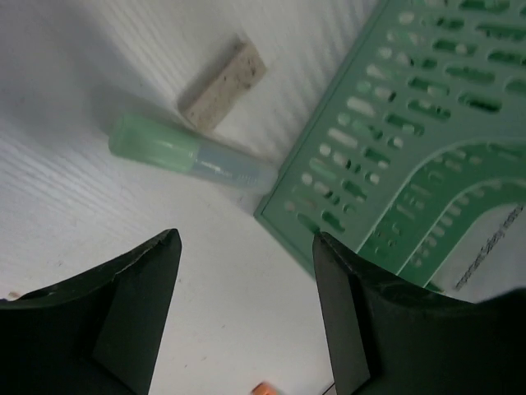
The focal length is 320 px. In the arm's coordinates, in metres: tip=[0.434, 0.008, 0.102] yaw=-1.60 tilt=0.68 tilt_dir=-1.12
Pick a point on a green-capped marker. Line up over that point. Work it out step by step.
Green-capped marker: pixel (189, 154)
Where the gripper would land: (184, 177)
Gap right in the image: about 0.003 m
Gap up in the image: about 0.016 m
Image right, in the arm's axes = (cos(yaw), sin(yaw)) = (cos(-1.60), sin(-1.60)) = (-0.029, -1.000)
Image up, in the arm's axes = (-sin(yaw), cos(yaw)) = (1.000, -0.029)
Move = gap right * image right + gap up * image up = 0.003 * (-0.029, -1.000) + 0.016 * (1.000, -0.029) = (0.016, -0.003) m
Target = tip + move = (0.434, 0.008) + (0.016, -0.003) = (0.450, 0.005) m
Length of the move = sqrt(0.016^2 + (-0.003)^2) = 0.016 m
Lined up before moving (within 0.02 m)? 0.016 < 0.02, so yes
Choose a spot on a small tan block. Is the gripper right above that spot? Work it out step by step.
Small tan block: pixel (223, 85)
Where the gripper would land: (184, 177)
Gap right in the image: about 0.029 m
Gap up in the image: about 0.050 m
Image right, in the arm's axes = (cos(yaw), sin(yaw)) = (cos(-1.60), sin(-1.60)) = (-0.029, -1.000)
Image up, in the arm's axes = (-sin(yaw), cos(yaw)) = (1.000, -0.029)
Move = gap right * image right + gap up * image up = 0.029 * (-0.029, -1.000) + 0.050 * (1.000, -0.029) = (0.049, -0.030) m
Target = tip + move = (0.434, 0.008) + (0.049, -0.030) = (0.483, -0.022) m
Length of the move = sqrt(0.049^2 + (-0.030)^2) = 0.057 m
Lined up (within 0.02 m)? 0.057 >= 0.02, so no
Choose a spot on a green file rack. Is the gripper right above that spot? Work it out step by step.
Green file rack: pixel (410, 140)
Where the gripper would land: (184, 177)
Gap right in the image: about 0.111 m
Gap up in the image: about 0.021 m
Image right, in the arm's axes = (cos(yaw), sin(yaw)) = (cos(-1.60), sin(-1.60)) = (-0.029, -1.000)
Image up, in the arm's axes = (-sin(yaw), cos(yaw)) = (1.000, -0.029)
Move = gap right * image right + gap up * image up = 0.111 * (-0.029, -1.000) + 0.021 * (1.000, -0.029) = (0.018, -0.112) m
Target = tip + move = (0.434, 0.008) + (0.018, -0.112) = (0.452, -0.104) m
Length of the move = sqrt(0.018^2 + (-0.112)^2) = 0.113 m
Lined up (within 0.02 m)? 0.113 >= 0.02, so no
